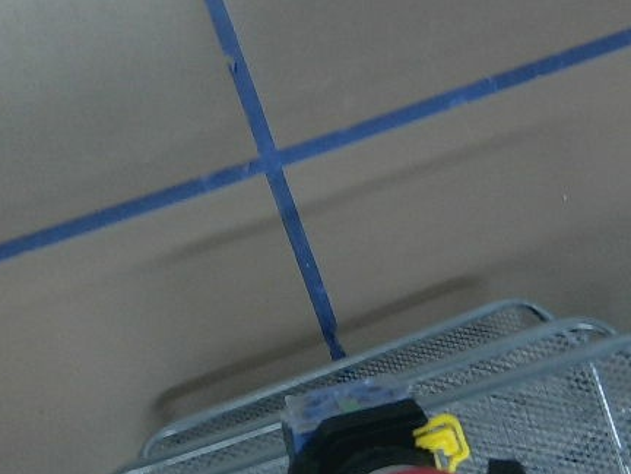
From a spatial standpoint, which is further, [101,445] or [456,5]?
[101,445]

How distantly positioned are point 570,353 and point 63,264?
0.29 metres

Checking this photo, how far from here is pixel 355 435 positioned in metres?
0.17

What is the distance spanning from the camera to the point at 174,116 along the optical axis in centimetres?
39.1

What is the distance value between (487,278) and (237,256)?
0.489 feet

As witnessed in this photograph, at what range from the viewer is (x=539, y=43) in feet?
1.27

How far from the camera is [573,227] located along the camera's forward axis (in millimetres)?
399

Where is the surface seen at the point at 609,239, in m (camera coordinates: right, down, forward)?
(0.177, 0.001, 0.400)

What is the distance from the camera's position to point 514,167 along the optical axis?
395 mm

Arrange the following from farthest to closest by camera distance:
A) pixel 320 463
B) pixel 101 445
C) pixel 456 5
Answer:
pixel 101 445 → pixel 456 5 → pixel 320 463

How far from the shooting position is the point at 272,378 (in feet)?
1.34

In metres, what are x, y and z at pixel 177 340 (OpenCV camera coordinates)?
(-0.081, 0.061, 0.405)

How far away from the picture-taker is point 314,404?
189 mm

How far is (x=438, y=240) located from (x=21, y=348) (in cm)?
25.3

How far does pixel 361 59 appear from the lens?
38.8cm

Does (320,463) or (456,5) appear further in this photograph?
(456,5)

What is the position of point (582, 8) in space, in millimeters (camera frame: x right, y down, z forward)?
(153, -131, 385)

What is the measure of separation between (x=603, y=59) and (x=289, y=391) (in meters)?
0.27

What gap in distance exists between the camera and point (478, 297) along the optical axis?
0.40m

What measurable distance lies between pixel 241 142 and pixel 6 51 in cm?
13.7

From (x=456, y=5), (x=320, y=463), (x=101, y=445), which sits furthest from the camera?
(x=101, y=445)

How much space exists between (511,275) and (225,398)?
0.19 metres
